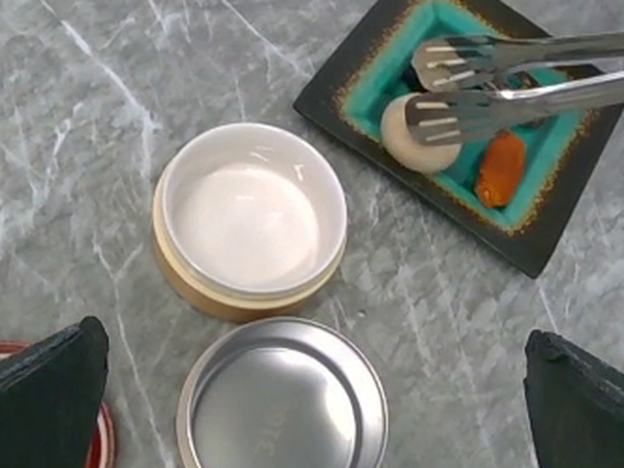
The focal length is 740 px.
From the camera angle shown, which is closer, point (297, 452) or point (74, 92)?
point (297, 452)

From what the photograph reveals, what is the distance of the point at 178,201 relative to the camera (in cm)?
44.4

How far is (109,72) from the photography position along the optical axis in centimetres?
50.5

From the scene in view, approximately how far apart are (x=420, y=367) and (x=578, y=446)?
36.7 cm

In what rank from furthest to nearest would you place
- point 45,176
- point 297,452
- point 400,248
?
point 400,248, point 45,176, point 297,452

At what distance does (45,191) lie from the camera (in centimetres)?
46.1

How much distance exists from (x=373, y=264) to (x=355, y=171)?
0.233ft

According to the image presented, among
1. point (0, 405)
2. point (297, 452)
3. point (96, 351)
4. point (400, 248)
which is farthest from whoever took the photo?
point (400, 248)

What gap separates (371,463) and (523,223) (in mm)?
216

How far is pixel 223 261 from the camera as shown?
0.45 m

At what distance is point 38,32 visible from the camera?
1.652 ft

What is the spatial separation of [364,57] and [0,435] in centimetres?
47.1

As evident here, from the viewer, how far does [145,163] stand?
485mm

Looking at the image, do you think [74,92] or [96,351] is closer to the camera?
[96,351]

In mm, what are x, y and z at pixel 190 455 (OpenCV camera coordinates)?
(-62, 113, 372)

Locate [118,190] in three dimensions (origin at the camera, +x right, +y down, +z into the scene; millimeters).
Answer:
(-122, -28, 473)

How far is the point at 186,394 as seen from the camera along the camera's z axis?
1.270 ft

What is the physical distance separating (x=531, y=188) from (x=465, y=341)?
13.0 centimetres

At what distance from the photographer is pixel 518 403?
48.2cm

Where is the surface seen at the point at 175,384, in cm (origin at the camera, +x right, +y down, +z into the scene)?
(-8.0, 8.9, 43.3)

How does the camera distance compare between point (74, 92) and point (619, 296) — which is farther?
point (619, 296)

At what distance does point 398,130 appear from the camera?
1.623 feet

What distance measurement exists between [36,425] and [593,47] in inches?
16.11
